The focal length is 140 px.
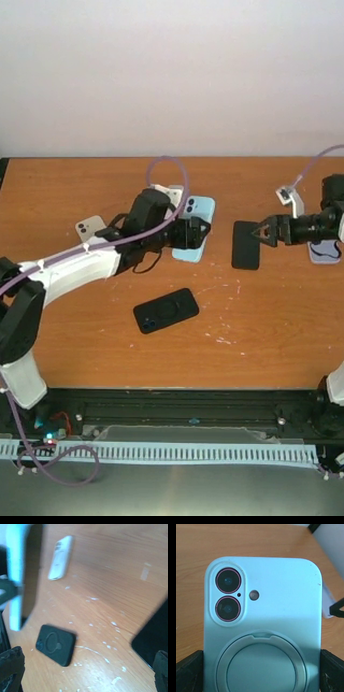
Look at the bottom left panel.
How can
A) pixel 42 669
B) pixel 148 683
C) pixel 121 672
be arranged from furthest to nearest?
pixel 42 669 → pixel 121 672 → pixel 148 683

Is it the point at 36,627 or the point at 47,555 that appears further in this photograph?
the point at 47,555

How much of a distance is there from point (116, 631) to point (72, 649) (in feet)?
0.369

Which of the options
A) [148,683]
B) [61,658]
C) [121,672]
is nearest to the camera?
[148,683]

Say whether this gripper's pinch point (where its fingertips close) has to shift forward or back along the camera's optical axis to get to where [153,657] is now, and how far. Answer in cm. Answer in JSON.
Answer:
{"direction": "forward", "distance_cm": 9.4}

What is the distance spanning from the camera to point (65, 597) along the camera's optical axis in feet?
1.279

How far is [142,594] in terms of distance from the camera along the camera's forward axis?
235 mm

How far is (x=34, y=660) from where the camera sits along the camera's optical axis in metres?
0.405

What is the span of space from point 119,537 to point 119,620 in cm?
19.4

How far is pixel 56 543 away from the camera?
0.528 m

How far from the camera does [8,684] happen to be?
0.271 ft

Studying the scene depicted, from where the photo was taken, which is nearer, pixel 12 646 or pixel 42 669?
pixel 42 669

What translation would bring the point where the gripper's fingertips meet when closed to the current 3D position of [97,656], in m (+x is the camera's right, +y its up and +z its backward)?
(0.022, -0.060, -0.167)

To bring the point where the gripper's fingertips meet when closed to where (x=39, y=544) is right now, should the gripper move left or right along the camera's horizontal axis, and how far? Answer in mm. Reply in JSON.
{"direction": "left", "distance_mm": 55}

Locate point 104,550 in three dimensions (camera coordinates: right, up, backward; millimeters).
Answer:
(50, 140, -332)

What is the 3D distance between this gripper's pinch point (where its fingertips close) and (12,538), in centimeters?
12.0

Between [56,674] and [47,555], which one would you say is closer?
[56,674]

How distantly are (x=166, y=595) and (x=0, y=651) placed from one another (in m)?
0.616

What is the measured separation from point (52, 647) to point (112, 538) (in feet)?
1.000

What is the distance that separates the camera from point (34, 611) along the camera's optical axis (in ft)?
1.615

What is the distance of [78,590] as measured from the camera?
35.7cm

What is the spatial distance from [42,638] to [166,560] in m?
0.342

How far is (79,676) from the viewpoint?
27.8cm

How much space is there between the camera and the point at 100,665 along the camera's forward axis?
25.2 centimetres

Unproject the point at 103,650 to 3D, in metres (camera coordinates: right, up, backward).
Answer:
(0.037, -0.080, -0.256)

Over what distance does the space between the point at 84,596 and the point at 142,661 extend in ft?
0.631

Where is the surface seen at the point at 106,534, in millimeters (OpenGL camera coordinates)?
(58, 188, -344)
